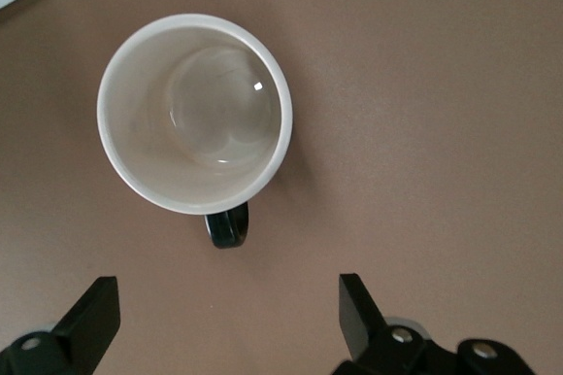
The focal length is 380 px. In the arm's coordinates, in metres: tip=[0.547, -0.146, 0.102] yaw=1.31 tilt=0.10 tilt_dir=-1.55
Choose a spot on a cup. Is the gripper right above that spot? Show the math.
Cup: at (195, 115)
Where the gripper would land: (242, 238)
Offset right in the picture ≈ -0.040 m
Offset up in the picture ≈ 0.065 m
Picture right, in the arm's axes = (cos(yaw), sin(yaw)) = (cos(1.31), sin(1.31)) = (0.258, 0.966)
Picture up, in the arm's axes = (-sin(yaw), cos(yaw)) = (-0.966, 0.258)
Move = offset right × picture right + offset up × picture up = -0.040 × (0.258, 0.966) + 0.065 × (-0.966, 0.258) = (-0.073, -0.022) m
Goal = tip + move = (0.547, -0.146) + (-0.073, -0.022) = (0.474, -0.168) m
Length of the move = √((-0.073)² + (-0.022)²) = 0.076 m
Lined up (within 0.02 m)? 0.076 ≥ 0.02, so no
